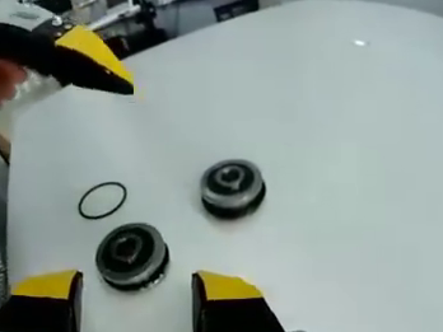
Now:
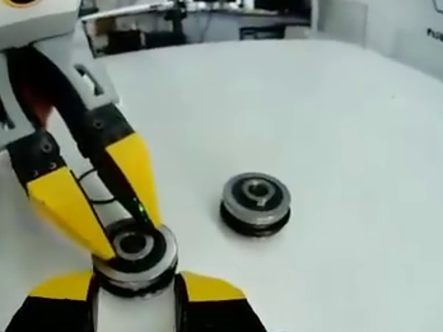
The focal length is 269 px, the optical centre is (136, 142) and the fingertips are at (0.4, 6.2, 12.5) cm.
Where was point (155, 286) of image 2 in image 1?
[151, 279]
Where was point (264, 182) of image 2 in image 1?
[234, 167]
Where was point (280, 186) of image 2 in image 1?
[250, 167]
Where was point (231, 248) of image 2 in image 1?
[214, 231]
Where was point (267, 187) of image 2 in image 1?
[238, 171]
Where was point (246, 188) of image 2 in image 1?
[219, 177]
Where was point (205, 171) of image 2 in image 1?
[186, 162]
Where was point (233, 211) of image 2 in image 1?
[210, 200]
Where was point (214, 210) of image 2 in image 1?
[196, 199]
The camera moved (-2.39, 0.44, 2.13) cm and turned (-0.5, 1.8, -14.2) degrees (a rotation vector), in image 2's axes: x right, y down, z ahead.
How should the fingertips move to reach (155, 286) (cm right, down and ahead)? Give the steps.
Same point in image 1: (151, 279)
Lens distortion: too large to triangulate
Estimated depth ≈ 11.1 cm
Right of the camera ≈ 0.9 cm
Down from the camera ≈ 6.6 cm
Offset = (right, down, depth) - fingertips = (0.9, 6.6, 11.1) - (0.4, 6.2, 12.5) = (0.5, 0.4, -1.4) cm
Between the fingers? yes
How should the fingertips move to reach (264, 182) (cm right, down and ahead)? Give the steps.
Same point in image 1: (234, 167)
Lens distortion: too large to triangulate
Estimated depth ≈ 14.7 cm
Right of the camera ≈ 7.6 cm
Down from the camera ≈ 2.4 cm
Offset = (right, down, depth) - fingertips = (7.6, 2.4, 14.7) - (0.4, 6.2, 12.5) = (7.2, -3.8, 2.2) cm
Between the fingers? no
